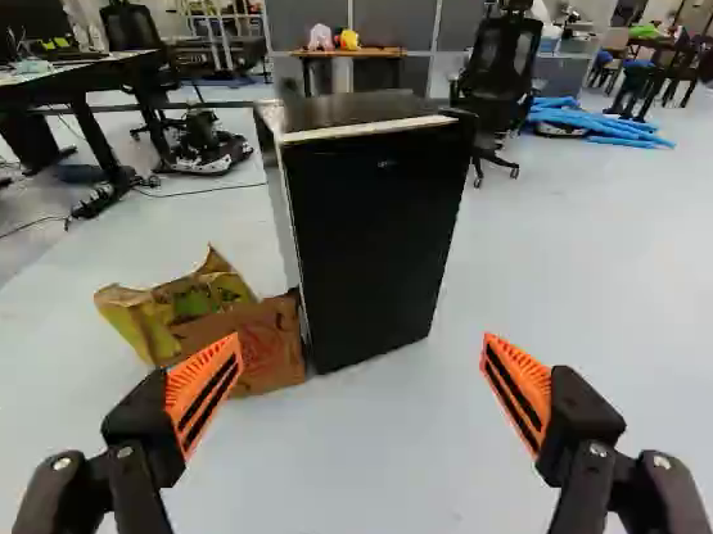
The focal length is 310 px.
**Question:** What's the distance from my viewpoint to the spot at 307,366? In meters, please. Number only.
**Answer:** 1.087

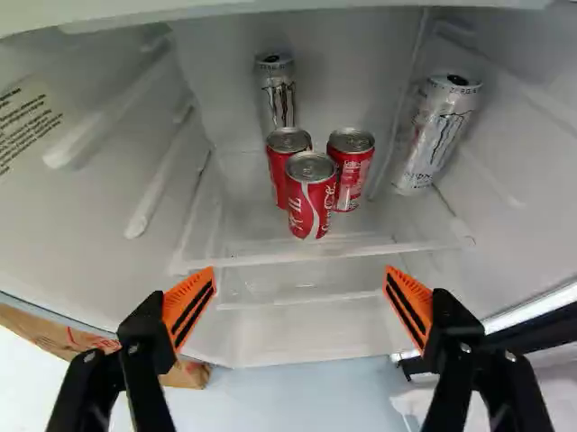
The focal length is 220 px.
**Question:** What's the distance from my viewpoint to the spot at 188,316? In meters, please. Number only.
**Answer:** 0.142

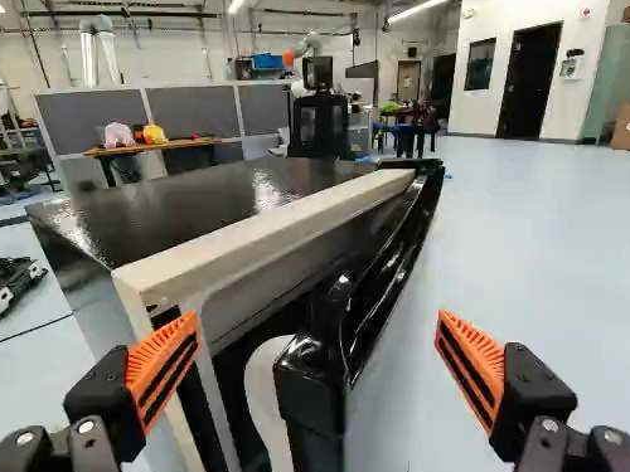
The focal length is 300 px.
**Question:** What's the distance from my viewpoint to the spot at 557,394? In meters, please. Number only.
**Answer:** 0.106

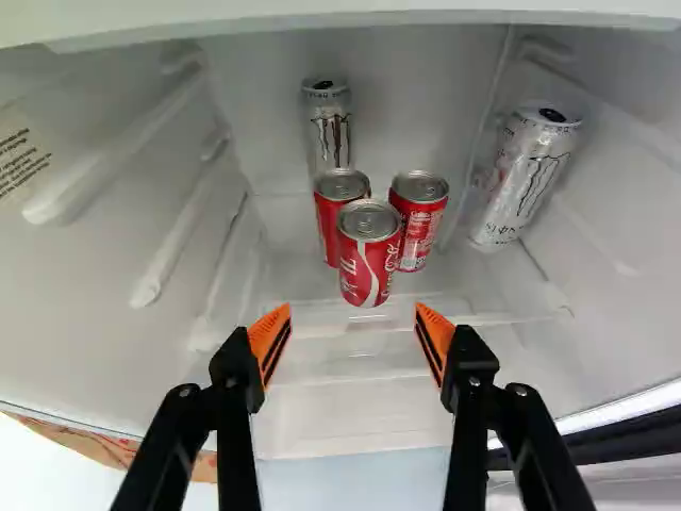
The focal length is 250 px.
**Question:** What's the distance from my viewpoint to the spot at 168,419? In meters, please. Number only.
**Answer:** 0.101

